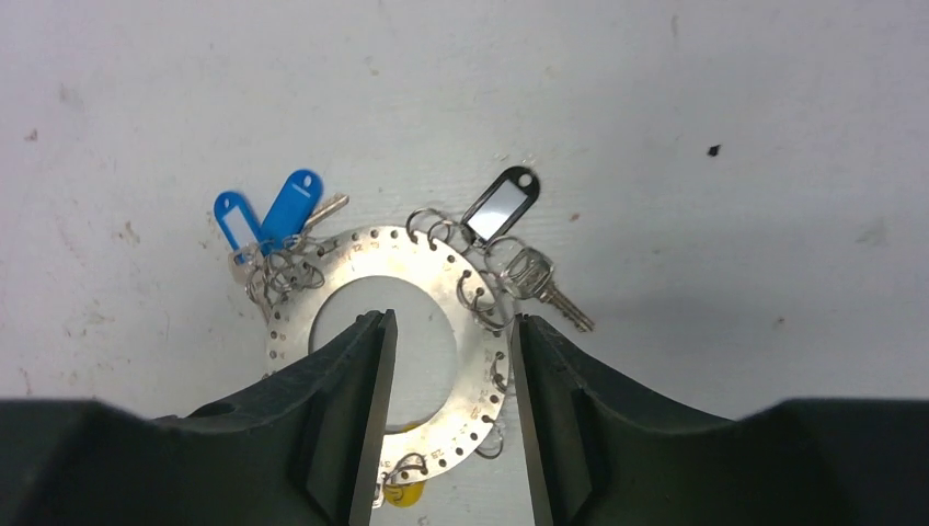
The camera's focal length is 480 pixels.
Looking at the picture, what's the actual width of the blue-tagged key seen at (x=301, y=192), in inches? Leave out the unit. 0.9
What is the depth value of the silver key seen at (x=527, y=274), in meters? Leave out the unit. 0.242
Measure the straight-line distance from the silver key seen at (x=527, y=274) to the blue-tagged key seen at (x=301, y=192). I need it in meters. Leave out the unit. 0.132
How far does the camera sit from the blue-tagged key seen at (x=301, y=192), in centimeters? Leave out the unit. 26.5
